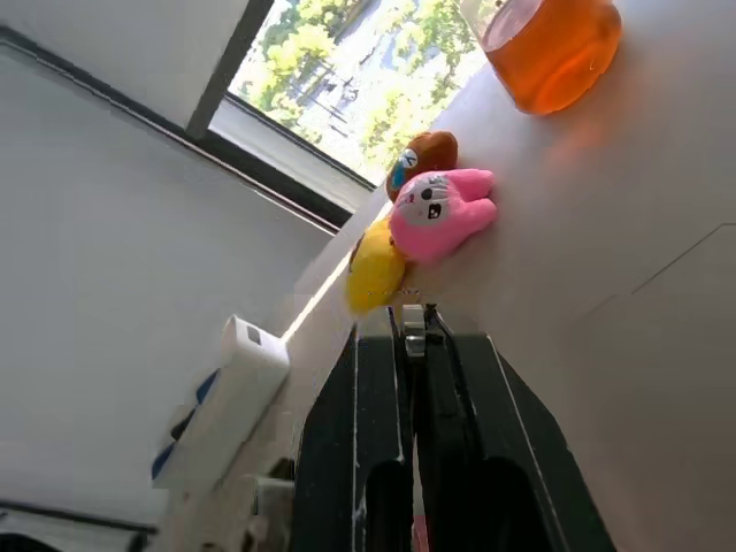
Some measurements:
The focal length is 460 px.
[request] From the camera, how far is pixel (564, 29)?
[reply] ~0.269 metres
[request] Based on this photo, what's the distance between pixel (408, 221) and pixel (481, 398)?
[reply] ~0.295 metres
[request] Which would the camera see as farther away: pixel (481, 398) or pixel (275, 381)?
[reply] pixel (275, 381)
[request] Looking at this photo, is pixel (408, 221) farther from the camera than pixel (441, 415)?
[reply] yes
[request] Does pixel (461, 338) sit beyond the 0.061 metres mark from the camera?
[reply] yes
